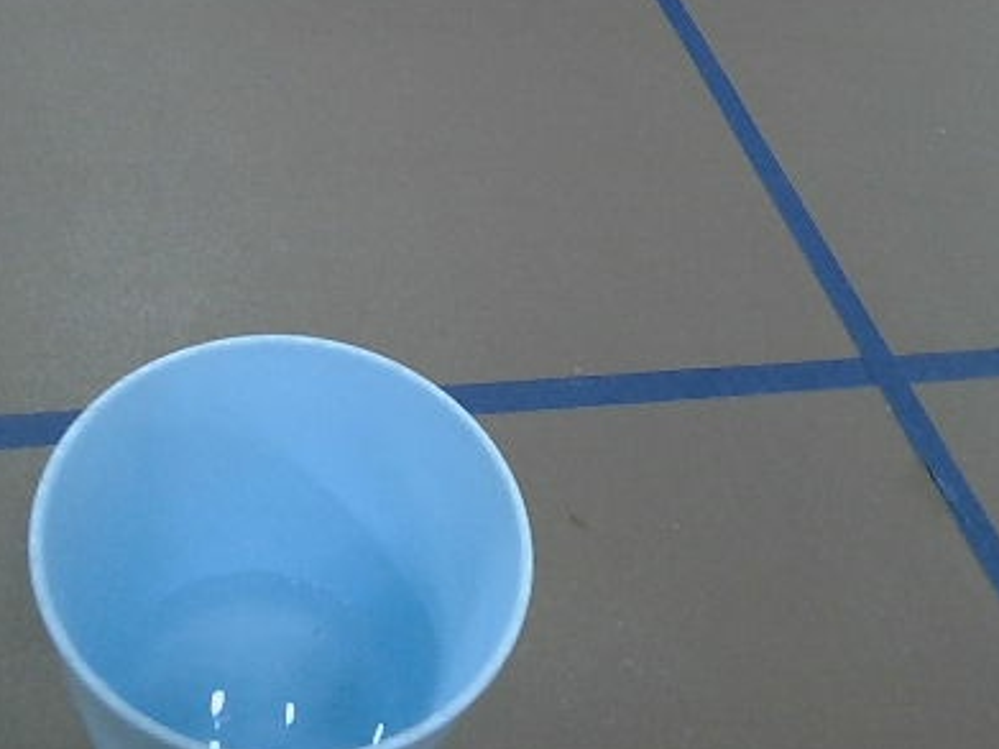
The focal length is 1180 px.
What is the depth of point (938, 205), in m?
0.39
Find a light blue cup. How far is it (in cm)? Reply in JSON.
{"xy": [282, 558], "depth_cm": 24.5}
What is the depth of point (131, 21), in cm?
39.1
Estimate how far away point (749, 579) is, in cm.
28.6
